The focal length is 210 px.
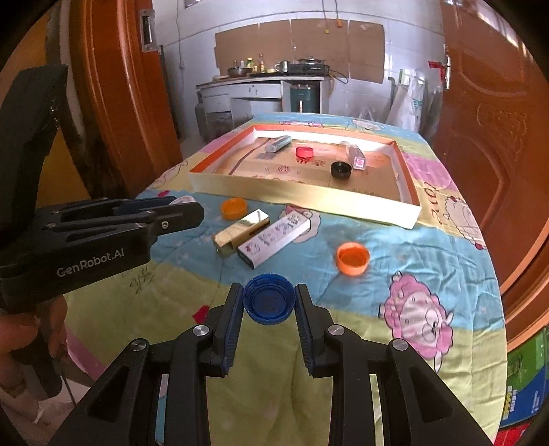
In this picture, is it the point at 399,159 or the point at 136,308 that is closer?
the point at 136,308

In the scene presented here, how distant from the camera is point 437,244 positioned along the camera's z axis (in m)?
0.187

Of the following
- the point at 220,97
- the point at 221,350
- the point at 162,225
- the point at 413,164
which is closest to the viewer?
the point at 221,350

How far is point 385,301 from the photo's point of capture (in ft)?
0.497

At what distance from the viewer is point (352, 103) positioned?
165.7 centimetres

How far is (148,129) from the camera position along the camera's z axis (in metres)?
0.293

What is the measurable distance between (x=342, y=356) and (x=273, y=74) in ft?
6.116

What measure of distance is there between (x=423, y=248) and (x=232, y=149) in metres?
0.341

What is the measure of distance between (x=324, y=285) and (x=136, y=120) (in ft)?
1.225

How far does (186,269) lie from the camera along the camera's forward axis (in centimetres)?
19.4

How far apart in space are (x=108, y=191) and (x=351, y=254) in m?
0.355

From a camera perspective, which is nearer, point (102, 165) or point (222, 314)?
point (222, 314)

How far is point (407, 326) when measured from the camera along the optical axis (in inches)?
5.20

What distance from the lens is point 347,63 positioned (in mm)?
1408

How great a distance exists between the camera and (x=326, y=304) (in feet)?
0.516

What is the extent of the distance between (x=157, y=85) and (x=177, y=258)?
31.9 cm

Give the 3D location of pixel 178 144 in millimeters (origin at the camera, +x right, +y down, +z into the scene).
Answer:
(-189, -185, 380)

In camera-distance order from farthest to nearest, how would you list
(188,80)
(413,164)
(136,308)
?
1. (188,80)
2. (413,164)
3. (136,308)

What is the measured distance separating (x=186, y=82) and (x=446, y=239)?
9.949ft

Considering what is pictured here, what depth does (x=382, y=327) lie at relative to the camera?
13.6 cm

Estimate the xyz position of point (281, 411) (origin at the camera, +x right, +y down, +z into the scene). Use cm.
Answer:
(0.7, 11.4, 10.2)

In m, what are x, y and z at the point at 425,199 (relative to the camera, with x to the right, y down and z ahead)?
(0.225, -0.052, 0.244)

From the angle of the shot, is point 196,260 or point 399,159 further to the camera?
point 399,159
